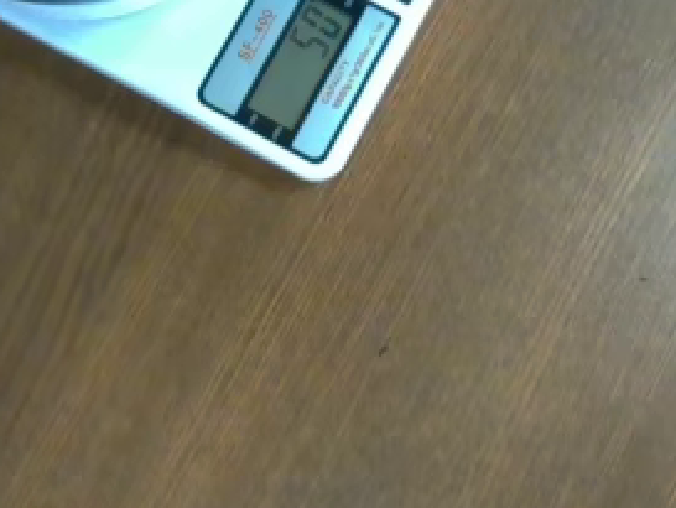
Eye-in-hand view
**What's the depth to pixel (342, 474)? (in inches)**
The depth is 12.3 in.

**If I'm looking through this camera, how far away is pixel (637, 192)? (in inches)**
I'd estimate 12.6 in.

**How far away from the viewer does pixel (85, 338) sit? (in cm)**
32.1 cm from the camera.

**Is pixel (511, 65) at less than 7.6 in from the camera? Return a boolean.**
false

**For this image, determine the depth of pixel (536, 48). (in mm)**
Its depth is about 328 mm.

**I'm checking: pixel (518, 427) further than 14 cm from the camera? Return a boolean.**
true

